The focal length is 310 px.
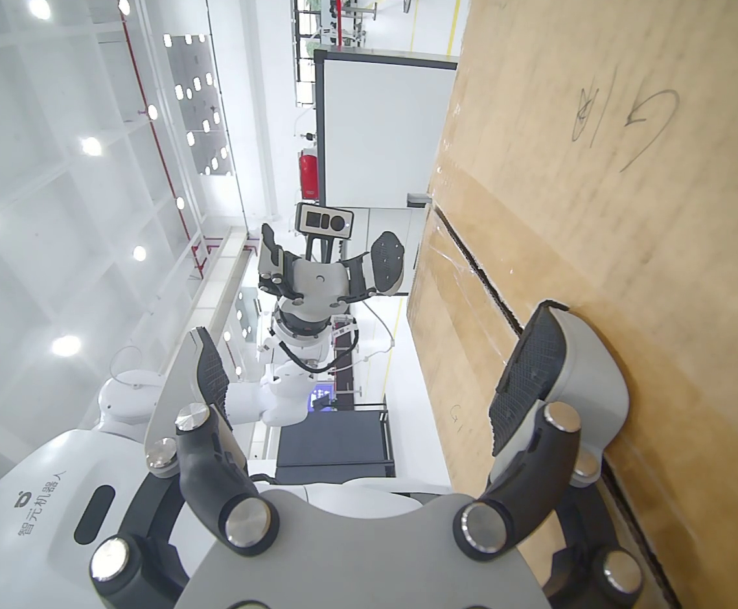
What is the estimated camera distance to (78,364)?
149.67 inches

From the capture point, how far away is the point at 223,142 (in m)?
5.47

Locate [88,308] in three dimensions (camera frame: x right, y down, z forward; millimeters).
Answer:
(-3561, 71, 3918)

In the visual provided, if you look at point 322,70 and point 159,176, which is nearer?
point 322,70

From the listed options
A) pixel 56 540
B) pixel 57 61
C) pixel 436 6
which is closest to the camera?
pixel 56 540

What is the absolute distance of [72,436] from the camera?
0.42 meters

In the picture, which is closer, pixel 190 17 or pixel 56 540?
pixel 56 540

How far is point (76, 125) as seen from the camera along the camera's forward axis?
3.61m

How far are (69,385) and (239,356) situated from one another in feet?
7.64

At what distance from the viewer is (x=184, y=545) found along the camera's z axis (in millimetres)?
369

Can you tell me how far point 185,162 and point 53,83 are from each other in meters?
2.26

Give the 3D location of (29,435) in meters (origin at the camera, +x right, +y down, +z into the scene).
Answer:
(-3.623, 1.408, 3.202)

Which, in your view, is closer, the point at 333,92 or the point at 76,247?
the point at 333,92

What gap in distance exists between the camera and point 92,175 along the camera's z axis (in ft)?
12.74

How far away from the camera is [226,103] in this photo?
5000mm

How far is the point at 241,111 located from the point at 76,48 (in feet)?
7.20

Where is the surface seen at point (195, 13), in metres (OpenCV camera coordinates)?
(-2.526, -4.202, 4.162)

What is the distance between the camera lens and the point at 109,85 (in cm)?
398.9

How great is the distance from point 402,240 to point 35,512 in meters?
0.91

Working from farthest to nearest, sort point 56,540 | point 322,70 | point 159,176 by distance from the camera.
point 159,176
point 322,70
point 56,540

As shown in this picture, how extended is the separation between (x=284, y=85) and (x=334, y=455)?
17.322 feet

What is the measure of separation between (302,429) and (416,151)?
1.96 metres

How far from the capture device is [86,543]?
323 millimetres
